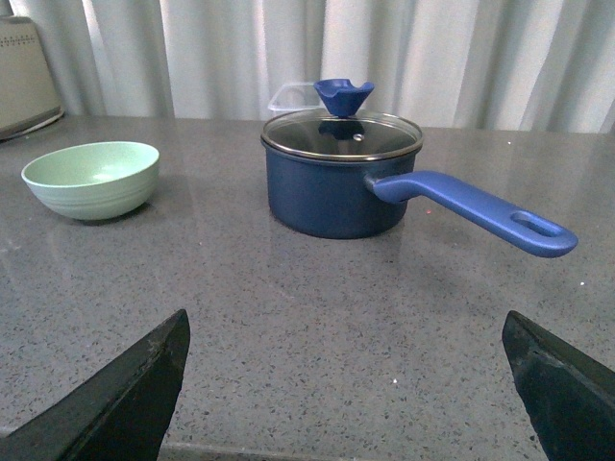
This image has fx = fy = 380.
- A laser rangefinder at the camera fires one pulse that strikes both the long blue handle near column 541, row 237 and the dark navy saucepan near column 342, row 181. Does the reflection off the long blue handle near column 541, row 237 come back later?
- No
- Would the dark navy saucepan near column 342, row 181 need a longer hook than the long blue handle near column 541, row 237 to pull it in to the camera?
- Yes
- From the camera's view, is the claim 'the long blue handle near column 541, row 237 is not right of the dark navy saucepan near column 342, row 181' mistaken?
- Yes
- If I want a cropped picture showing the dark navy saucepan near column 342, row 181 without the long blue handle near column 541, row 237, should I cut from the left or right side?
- Right
